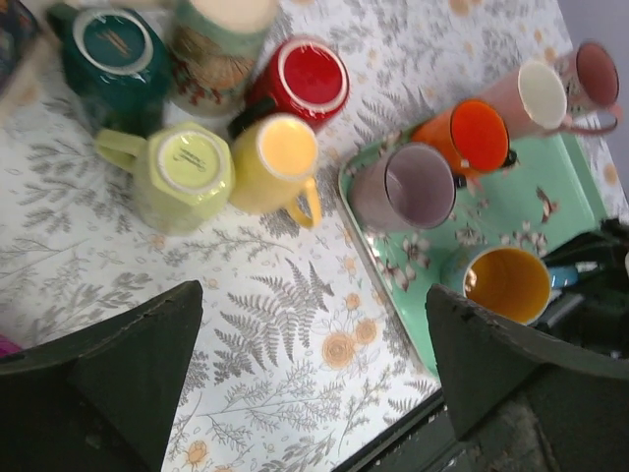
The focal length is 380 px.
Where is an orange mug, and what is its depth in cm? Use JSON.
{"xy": [468, 133], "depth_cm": 43.4}
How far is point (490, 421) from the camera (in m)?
0.09
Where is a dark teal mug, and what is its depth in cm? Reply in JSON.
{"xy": [114, 58], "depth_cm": 26.2}
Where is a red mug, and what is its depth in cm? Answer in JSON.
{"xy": [305, 81], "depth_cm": 35.1}
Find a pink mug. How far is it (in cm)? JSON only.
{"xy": [529, 98], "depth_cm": 44.2}
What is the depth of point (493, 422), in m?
0.09
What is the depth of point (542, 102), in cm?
45.0
